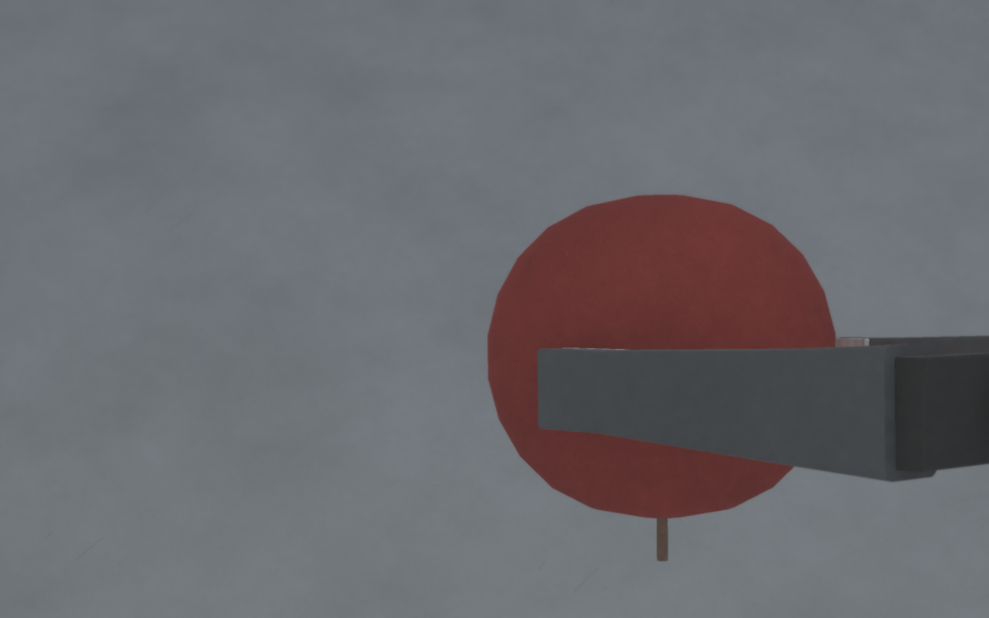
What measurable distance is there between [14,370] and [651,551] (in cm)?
26.4

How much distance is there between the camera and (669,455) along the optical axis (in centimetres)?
42.1

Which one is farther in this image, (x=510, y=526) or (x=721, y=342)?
(x=510, y=526)

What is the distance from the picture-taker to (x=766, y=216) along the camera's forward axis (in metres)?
0.870

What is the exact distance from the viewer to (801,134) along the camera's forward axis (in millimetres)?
911

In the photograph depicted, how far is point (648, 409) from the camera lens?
0.383 m

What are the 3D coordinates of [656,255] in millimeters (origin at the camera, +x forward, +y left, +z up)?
(422, -34, 11)

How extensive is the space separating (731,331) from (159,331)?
1.442 feet

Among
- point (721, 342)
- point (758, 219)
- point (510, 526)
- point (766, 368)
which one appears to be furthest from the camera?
point (510, 526)

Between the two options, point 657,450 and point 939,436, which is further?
point 657,450

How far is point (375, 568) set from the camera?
2.391 feet

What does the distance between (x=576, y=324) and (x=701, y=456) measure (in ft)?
0.125

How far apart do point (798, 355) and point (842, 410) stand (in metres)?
0.014

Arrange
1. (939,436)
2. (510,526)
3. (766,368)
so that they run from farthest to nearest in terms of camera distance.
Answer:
(510,526)
(766,368)
(939,436)

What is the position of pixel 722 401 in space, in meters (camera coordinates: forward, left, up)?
(0.361, -0.041, -0.017)

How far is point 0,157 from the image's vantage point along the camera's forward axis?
89.5 centimetres

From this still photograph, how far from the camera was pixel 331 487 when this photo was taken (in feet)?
2.482

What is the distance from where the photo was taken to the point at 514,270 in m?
0.446

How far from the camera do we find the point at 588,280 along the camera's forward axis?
1.390ft

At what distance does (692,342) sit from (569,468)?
0.040m

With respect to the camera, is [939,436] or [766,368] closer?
[939,436]

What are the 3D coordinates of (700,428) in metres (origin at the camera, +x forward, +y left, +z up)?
(0.368, -0.038, -0.022)

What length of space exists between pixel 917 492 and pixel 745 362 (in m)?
0.422
